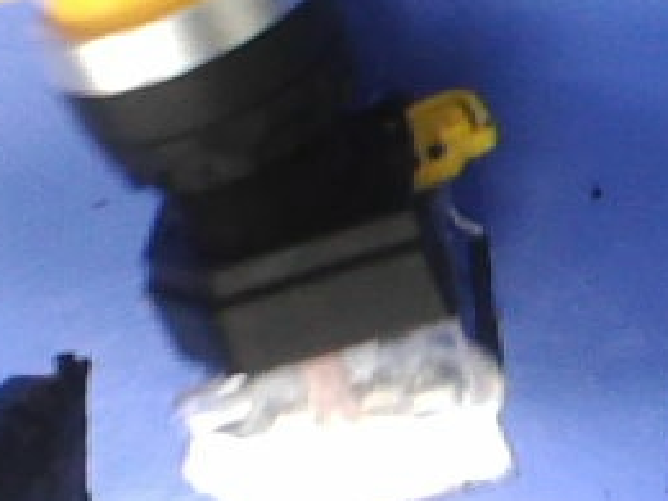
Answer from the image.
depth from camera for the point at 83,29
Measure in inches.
Close to 4.6 inches.
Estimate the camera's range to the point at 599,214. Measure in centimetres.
Somewhere near 15.5 centimetres.
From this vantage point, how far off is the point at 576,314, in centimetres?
It's about 16.3 centimetres away.
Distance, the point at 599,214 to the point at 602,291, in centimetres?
Estimated: 1.2 centimetres.
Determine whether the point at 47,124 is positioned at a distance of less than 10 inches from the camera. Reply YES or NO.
YES
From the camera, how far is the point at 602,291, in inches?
Close to 6.3 inches.
